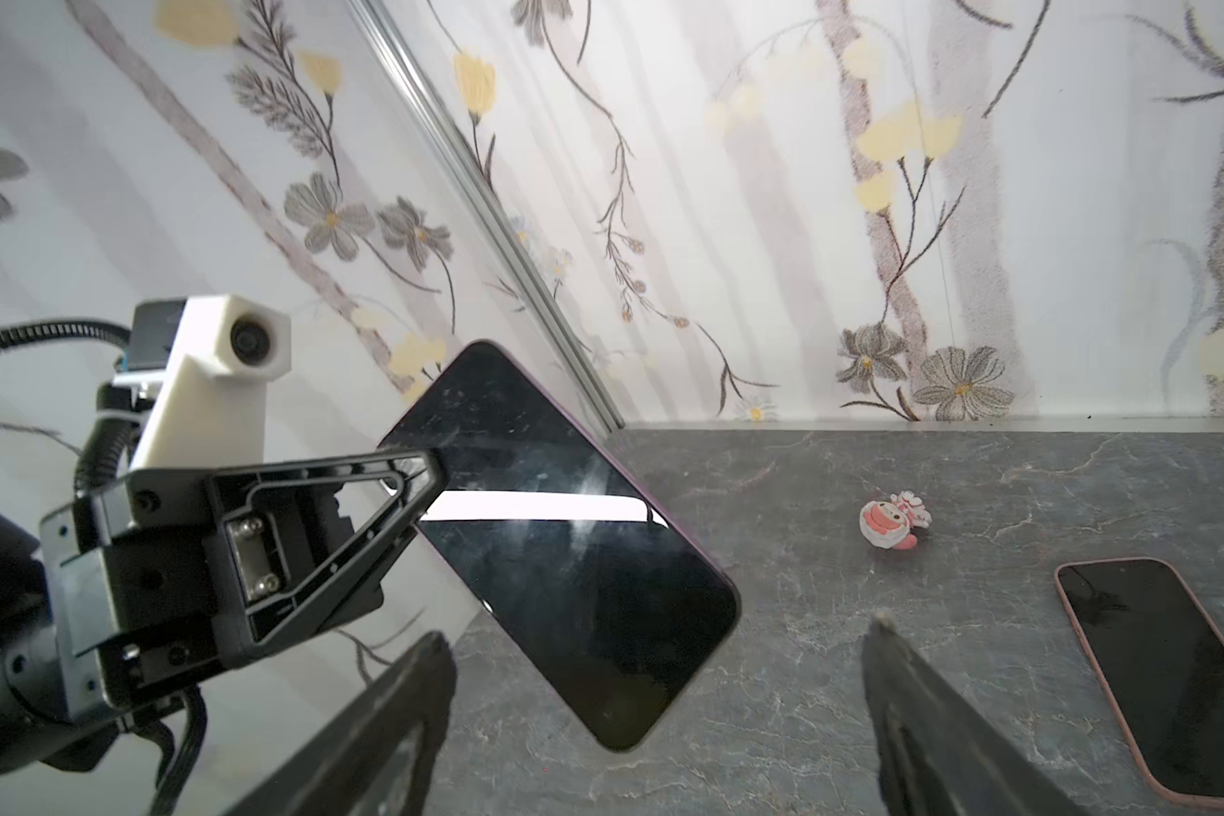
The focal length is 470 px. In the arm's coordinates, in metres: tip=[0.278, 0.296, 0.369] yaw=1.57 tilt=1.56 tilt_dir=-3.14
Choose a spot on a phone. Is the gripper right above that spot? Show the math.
Phone: pixel (569, 546)
Spot straight below the gripper: below the image
Offset right in the image ≈ -0.046 m
Offset up in the image ≈ 0.071 m
Image right, in the arm's axes = (cos(yaw), sin(yaw)) = (cos(1.57), sin(1.57)) = (0.001, 1.000)
Image up, in the arm's axes = (-sin(yaw), cos(yaw)) = (-1.000, 0.001)
Move = offset right × image right + offset up × image up = -0.046 × (0.001, 1.000) + 0.071 × (-1.000, 0.001) = (-0.071, -0.046) m
New position = tip + move = (0.278, 0.296) + (-0.071, -0.046) = (0.207, 0.250) m
Distance to move = √((-0.071)² + (-0.046)²) = 0.085 m
Lined up (within 0.02 m)? 0.085 ≥ 0.02, so no
